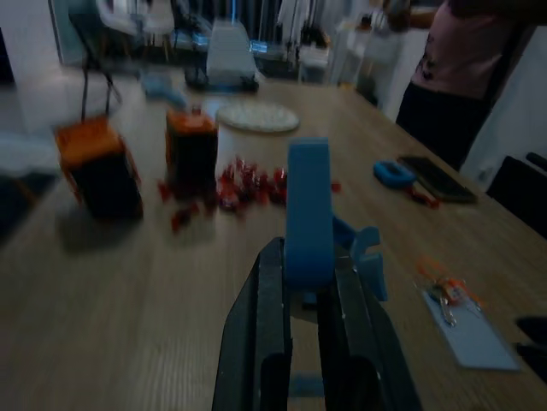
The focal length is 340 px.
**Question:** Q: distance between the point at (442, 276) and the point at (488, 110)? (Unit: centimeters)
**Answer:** 86.8

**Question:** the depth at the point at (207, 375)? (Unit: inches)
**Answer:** 10.0

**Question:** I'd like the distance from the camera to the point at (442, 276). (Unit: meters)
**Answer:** 0.381

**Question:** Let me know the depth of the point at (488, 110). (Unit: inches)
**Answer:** 40.2

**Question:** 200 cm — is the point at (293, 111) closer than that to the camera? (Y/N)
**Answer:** Y

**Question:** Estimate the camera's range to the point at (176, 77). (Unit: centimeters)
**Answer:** 92.7

